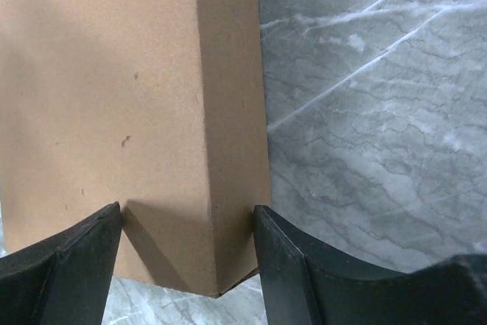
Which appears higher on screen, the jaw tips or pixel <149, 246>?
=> the jaw tips
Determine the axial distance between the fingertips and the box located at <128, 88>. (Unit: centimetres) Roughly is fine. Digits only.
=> 4
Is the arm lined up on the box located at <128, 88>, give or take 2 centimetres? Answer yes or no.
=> no
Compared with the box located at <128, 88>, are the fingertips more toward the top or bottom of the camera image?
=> bottom
